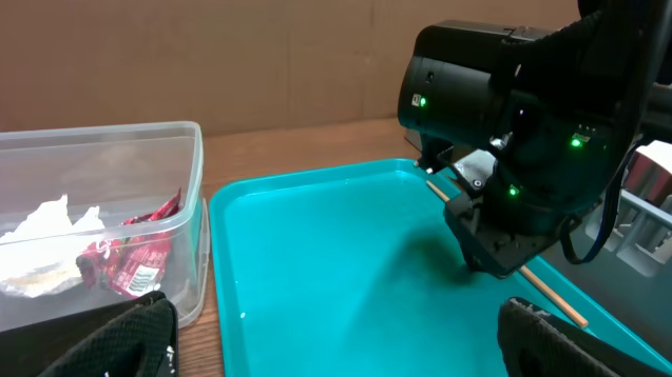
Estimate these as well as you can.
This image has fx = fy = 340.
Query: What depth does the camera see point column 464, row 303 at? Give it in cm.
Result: 30 cm
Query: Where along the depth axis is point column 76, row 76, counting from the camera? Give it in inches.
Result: 19 in
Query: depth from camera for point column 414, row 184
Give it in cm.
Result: 47 cm
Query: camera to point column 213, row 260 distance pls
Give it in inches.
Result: 13 in
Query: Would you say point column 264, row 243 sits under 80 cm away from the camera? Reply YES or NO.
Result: YES
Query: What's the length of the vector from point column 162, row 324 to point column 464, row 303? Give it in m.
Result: 0.28 m
